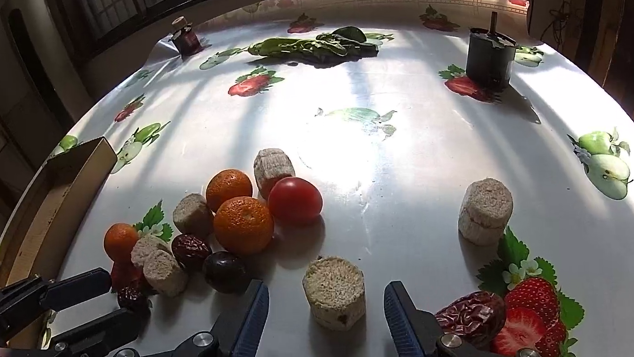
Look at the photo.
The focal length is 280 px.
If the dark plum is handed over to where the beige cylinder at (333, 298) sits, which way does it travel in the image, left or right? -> Right
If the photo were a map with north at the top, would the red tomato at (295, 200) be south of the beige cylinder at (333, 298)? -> No
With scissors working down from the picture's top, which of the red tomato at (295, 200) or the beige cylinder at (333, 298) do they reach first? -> The red tomato
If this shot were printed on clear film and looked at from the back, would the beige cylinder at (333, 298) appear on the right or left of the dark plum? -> Left
